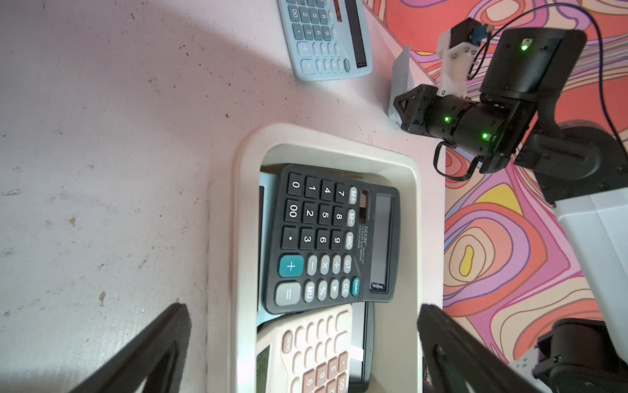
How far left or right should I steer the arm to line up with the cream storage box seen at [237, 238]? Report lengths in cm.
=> Left: 4.0 cm.
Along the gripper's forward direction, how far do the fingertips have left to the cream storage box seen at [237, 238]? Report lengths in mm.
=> Around 29 mm.
